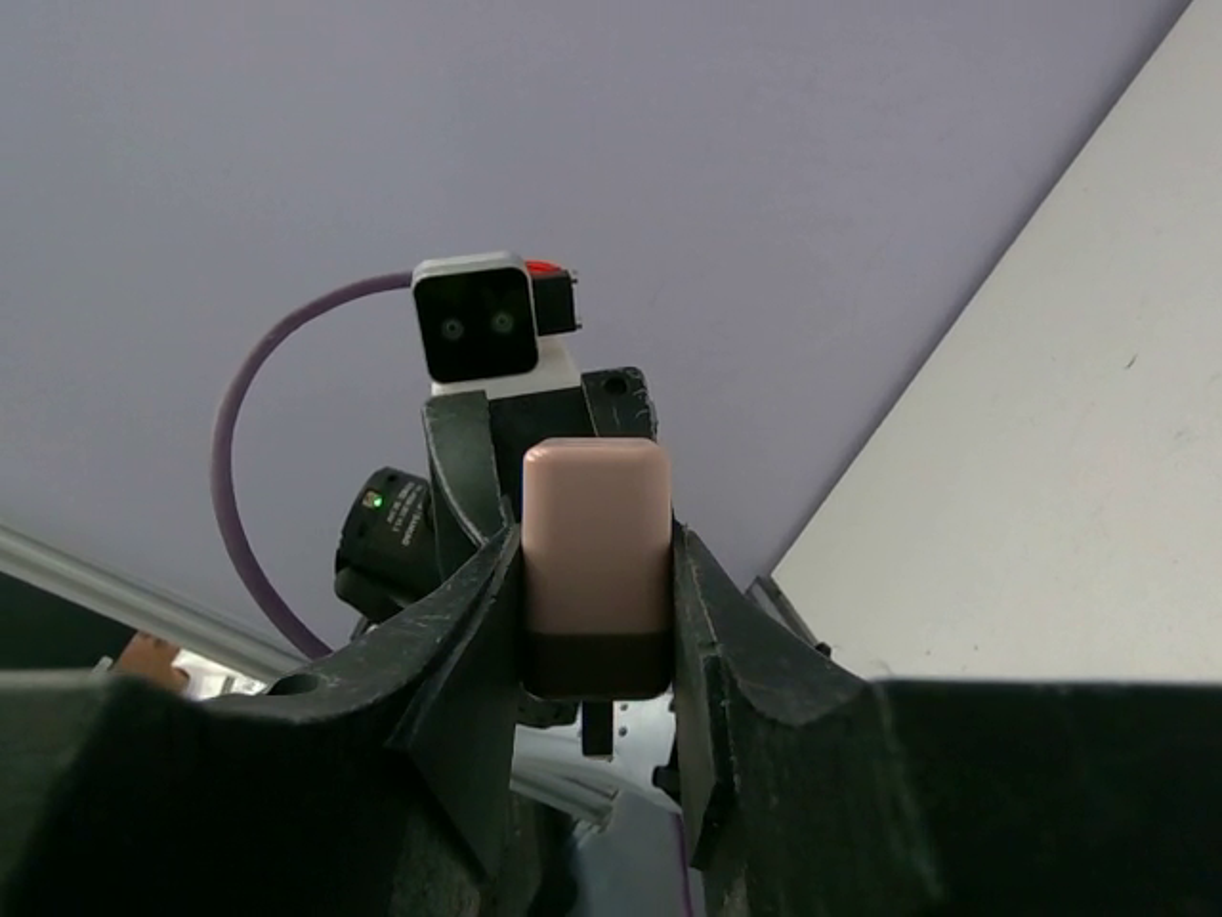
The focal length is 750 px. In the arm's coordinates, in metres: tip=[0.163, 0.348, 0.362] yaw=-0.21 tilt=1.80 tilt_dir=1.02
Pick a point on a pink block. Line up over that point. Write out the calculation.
Pink block: pixel (596, 507)
Where the gripper would land: right of the picture
Offset right in the picture ~ 0.015 m (measured parallel to the ground, though from here the point appears left of the landing spot)
Offset up in the picture ~ -0.014 m
Picture right, in the arm's axes = (cos(yaw), sin(yaw)) = (cos(-0.21), sin(-0.21)) = (0.978, -0.208)
Picture up, in the arm's axes = (-sin(yaw), cos(yaw)) = (0.208, 0.978)
Move = offset right * picture right + offset up * picture up = 0.015 * (0.978, -0.208) + (-0.014) * (0.208, 0.978) = (0.012, -0.017) m
New position = tip + move = (0.163, 0.348) + (0.012, -0.017) = (0.175, 0.331) m
Distance to move = sqrt(0.012**2 + (-0.017)**2) = 0.021 m
Already lined up (within 0.02 m)? 0.021 >= 0.02, so no
